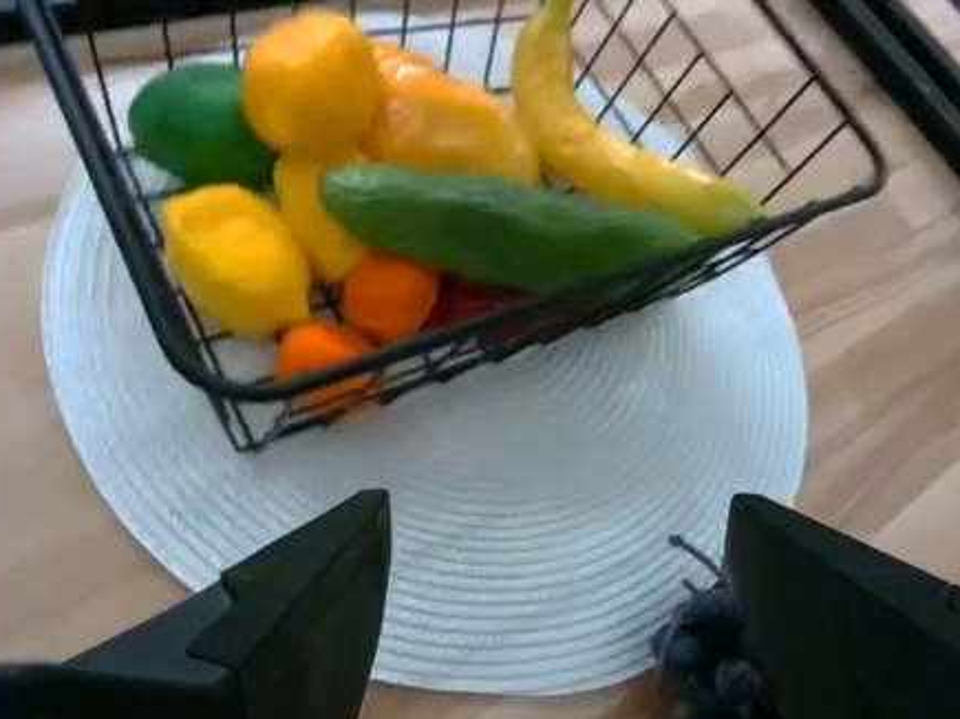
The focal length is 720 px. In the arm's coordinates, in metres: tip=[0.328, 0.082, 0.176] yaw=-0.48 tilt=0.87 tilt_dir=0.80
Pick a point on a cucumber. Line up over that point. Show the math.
Cucumber: pixel (515, 221)
Spot straight below the gripper: (375, 671)
Offset right in the picture ≈ 0.029 m
Offset up in the picture ≈ 0.161 m
Picture right, in the arm's axes = (cos(yaw), sin(yaw)) = (cos(-0.48), sin(-0.48)) = (0.887, -0.462)
Picture up, in the arm's axes = (-sin(yaw), cos(yaw)) = (0.462, 0.887)
Move = offset right * picture right + offset up * picture up = 0.029 * (0.887, -0.462) + 0.161 * (0.462, 0.887) = (0.100, 0.129) m
Goal = tip + move = (0.328, 0.082) + (0.100, 0.129) = (0.428, 0.211) m
Length of the move = sqrt(0.100^2 + 0.129^2) = 0.163 m
Lined up to begin with (within 0.02 m)? 0.163 >= 0.02, so no
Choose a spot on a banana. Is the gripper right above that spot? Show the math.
Banana: pixel (603, 135)
Spot straight below the gripper: (375, 671)
Offset right in the picture ≈ 0.080 m
Offset up in the picture ≈ 0.241 m
Picture right, in the arm's axes = (cos(yaw), sin(yaw)) = (cos(-0.48), sin(-0.48)) = (0.887, -0.462)
Picture up, in the arm's axes = (-sin(yaw), cos(yaw)) = (0.462, 0.887)
Move = offset right * picture right + offset up * picture up = 0.080 * (0.887, -0.462) + 0.241 * (0.462, 0.887) = (0.182, 0.177) m
Goal = tip + move = (0.328, 0.082) + (0.182, 0.177) = (0.510, 0.259) m
Length of the move = sqrt(0.182^2 + 0.177^2) = 0.254 m
Lined up (within 0.02 m)? 0.254 >= 0.02, so no
